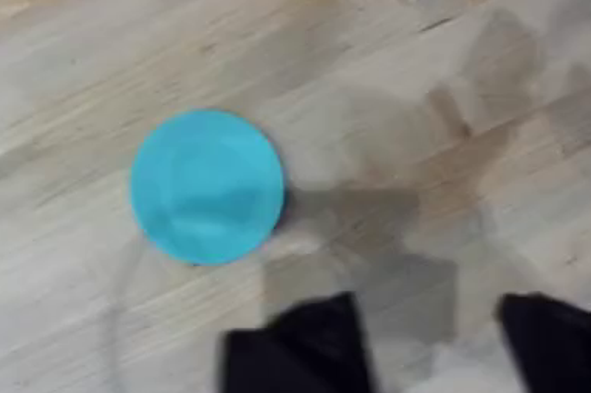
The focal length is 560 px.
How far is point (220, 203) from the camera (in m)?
0.42
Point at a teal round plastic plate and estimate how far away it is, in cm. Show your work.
Location: (206, 177)
Endpoints: (130, 187), (283, 187)
Size in pixels = 283 - 130 = 153 px
True size ≈ 11.4 cm
Depth = focal length · true size / size in pixels = 560 · 11.4 / 153 = 41.7 cm
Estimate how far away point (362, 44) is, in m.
0.43
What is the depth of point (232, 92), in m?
0.43
